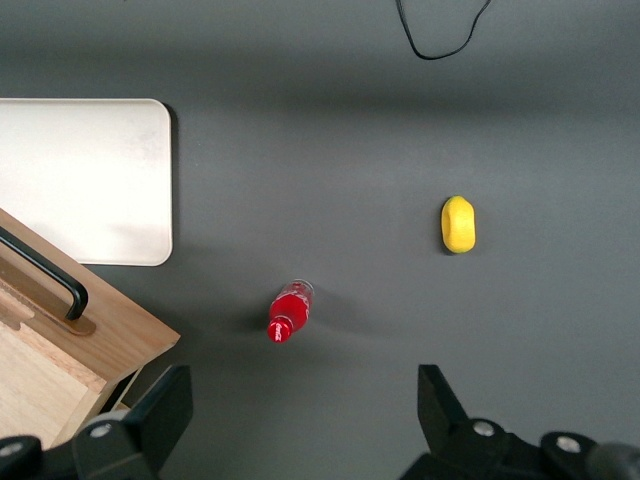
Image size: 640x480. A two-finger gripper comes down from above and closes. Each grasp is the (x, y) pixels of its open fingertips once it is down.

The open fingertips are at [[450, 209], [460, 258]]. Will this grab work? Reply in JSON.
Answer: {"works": false, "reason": "finger_hits_object"}

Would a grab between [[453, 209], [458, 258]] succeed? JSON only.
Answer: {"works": false, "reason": "finger_hits_object"}

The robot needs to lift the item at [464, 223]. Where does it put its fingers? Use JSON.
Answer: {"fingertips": [[433, 241], [477, 206]]}

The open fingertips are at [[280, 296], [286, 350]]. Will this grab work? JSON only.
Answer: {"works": true}

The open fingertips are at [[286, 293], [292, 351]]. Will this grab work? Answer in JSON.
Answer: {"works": true}

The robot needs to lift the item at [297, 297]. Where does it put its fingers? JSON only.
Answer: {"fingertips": [[253, 322], [314, 323]]}

